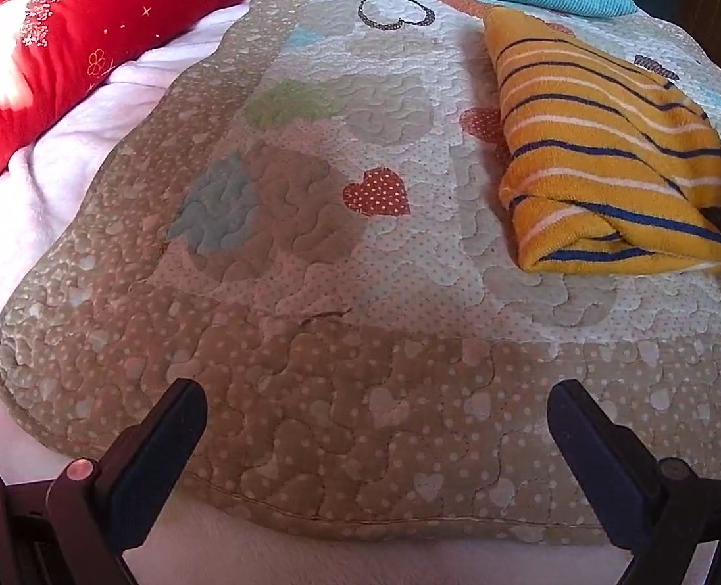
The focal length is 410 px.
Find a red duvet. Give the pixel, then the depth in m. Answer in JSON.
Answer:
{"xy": [74, 26], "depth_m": 0.298}

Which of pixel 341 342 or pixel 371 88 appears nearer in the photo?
pixel 341 342

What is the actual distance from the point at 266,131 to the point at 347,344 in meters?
0.196

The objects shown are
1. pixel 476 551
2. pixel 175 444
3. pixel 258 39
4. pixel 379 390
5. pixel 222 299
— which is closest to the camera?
pixel 175 444

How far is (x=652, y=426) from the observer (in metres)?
0.146

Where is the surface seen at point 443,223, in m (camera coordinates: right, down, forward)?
(0.048, -0.040, 0.228)

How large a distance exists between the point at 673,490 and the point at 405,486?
10.7 centimetres

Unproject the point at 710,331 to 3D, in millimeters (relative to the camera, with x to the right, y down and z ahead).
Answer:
(204, 28, 170)

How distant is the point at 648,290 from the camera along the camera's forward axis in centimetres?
18.9

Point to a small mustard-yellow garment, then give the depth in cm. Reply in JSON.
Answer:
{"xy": [600, 138], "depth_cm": 19.5}

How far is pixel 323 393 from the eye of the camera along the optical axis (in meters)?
0.169

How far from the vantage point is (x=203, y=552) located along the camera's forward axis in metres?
0.130

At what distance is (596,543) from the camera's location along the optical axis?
0.402 feet

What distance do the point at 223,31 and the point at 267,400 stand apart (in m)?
0.523

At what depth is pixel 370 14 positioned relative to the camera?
442 millimetres

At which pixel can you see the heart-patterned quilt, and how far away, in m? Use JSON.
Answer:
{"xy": [316, 231], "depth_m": 0.228}

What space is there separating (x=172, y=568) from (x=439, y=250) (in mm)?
205

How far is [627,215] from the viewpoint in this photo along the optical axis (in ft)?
0.584

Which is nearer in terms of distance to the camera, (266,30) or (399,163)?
(399,163)

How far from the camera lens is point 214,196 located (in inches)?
9.85
